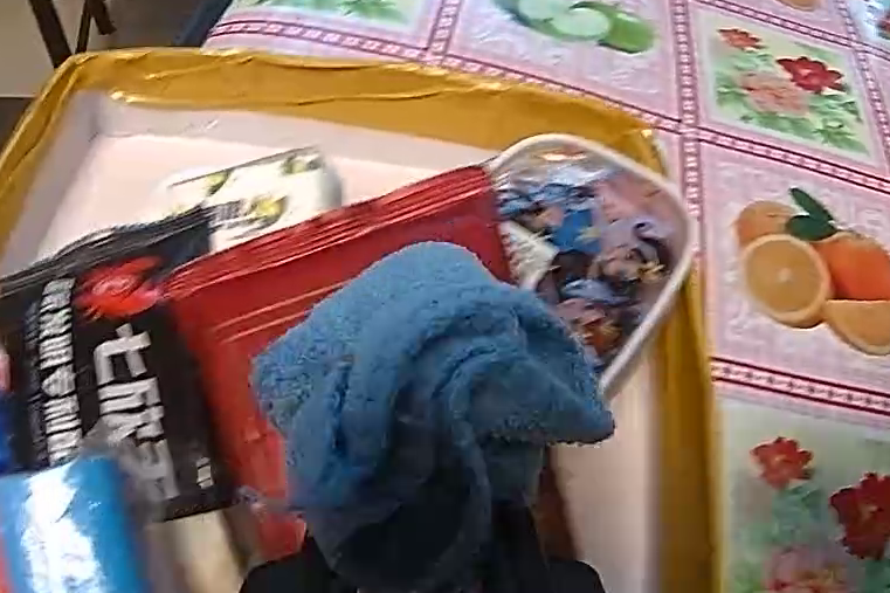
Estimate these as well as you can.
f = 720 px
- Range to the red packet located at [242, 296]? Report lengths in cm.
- Roughly 16.5 centimetres
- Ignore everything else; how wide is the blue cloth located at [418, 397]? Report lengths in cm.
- Roughly 4.8 centimetres
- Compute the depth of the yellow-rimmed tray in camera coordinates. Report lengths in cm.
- Roughly 25.9 centimetres
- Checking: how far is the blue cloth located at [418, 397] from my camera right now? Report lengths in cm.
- Roughly 9.6 centimetres
